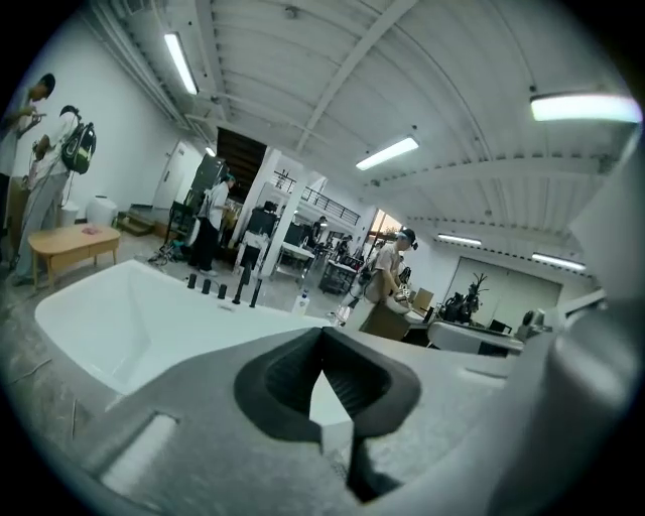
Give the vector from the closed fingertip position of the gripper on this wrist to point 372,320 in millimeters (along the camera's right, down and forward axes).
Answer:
(588, 722, 1567)

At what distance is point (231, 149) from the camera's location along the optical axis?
10.633 feet

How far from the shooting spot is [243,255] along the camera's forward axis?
273.0 centimetres

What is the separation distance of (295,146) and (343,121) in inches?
54.64

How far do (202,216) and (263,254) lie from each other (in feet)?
4.30

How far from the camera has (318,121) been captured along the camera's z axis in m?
2.02

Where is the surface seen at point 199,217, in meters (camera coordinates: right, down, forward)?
(-1.795, -0.564, 1.836)

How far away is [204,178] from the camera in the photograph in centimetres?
281.4

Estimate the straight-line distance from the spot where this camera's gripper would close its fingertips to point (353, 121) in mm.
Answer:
2735

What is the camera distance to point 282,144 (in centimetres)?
280.8

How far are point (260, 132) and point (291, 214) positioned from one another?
1.92 metres

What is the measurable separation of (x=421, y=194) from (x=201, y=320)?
4.01 metres

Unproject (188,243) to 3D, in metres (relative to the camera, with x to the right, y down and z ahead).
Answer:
(-2.001, -0.186, 1.861)

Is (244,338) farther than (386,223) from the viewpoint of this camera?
No

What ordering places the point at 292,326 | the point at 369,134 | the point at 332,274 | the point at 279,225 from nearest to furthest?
the point at 292,326
the point at 369,134
the point at 279,225
the point at 332,274

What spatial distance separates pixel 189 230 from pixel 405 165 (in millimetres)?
3761

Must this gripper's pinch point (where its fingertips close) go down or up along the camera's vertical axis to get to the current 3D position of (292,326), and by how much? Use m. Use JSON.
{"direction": "down", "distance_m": 0.421}

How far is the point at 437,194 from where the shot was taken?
103.35 inches

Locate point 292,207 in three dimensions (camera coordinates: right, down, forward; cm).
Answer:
(-65.2, -108.4, 326.8)

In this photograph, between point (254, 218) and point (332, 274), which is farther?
point (332, 274)

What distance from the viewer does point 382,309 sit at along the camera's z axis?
5.293 ft

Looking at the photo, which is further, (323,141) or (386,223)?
(386,223)

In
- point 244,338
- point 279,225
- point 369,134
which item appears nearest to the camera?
point 244,338

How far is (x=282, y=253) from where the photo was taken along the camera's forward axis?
11.329ft

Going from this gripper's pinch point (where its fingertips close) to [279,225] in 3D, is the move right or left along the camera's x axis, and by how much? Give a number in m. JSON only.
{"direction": "left", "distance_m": 0.934}

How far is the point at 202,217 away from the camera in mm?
1860

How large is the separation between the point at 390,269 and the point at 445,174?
2119mm
